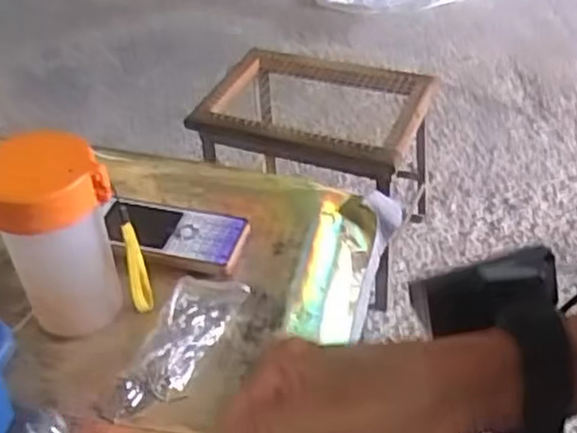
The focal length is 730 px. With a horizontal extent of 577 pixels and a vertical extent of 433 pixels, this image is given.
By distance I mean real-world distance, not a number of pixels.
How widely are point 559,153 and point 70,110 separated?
1121 mm

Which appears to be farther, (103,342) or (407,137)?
(407,137)

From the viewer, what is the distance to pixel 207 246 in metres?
0.553

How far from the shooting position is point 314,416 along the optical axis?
0.288 meters

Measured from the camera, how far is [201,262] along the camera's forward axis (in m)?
0.546

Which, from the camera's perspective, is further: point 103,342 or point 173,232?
point 173,232

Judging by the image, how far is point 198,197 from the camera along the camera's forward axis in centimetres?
62.6

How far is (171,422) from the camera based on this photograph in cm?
45.8

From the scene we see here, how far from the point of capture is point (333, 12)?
2.126 meters

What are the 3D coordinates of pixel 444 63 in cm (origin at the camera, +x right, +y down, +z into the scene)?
(40.0, -39.0, 185.6)

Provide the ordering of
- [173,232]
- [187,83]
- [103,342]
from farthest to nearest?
[187,83] > [173,232] > [103,342]

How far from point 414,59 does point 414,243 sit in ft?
2.395

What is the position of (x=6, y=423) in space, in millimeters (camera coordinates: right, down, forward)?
(-172, 126, 457)

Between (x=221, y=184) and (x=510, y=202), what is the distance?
93.0 centimetres

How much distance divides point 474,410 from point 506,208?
3.830 ft

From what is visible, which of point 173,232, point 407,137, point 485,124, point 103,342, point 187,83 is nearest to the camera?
point 103,342

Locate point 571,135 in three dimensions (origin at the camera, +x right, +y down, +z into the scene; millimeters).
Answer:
(607, -173, 1551)

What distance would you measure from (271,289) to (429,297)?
0.686ft

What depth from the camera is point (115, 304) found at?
52.1 centimetres

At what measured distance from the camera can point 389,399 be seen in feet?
0.938

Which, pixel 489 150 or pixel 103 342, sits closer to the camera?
pixel 103 342

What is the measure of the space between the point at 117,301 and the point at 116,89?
137.4 cm

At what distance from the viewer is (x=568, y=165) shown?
58.39 inches
